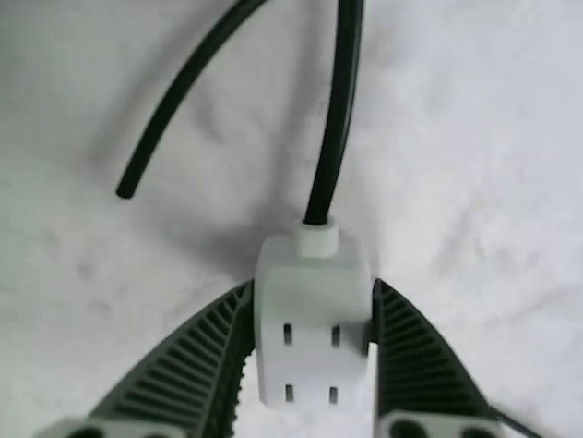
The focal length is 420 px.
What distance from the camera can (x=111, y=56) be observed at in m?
0.104

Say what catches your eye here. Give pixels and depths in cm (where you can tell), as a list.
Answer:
- black cord (336, 118)
- white outlet socket block (311, 321): 10.1 cm

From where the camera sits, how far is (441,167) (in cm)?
11.6

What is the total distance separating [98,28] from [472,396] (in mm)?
117

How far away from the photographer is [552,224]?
125 mm

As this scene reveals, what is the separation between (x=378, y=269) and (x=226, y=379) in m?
0.064

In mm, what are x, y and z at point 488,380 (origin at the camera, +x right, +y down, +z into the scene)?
(74, 60, 159)

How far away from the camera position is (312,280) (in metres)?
0.098

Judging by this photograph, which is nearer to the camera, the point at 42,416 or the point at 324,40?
the point at 324,40

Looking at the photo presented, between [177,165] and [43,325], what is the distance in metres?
0.090

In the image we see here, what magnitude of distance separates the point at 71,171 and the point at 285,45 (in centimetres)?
7.1

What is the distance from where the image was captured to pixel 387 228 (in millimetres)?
129

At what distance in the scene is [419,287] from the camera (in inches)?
5.44

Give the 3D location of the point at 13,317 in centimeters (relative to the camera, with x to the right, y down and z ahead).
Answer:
(-10.4, 3.7, 15.5)

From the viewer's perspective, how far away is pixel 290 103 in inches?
4.32

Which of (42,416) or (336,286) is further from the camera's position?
(42,416)

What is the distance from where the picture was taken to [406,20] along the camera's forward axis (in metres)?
0.100

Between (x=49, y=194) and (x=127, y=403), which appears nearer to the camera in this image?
(x=127, y=403)
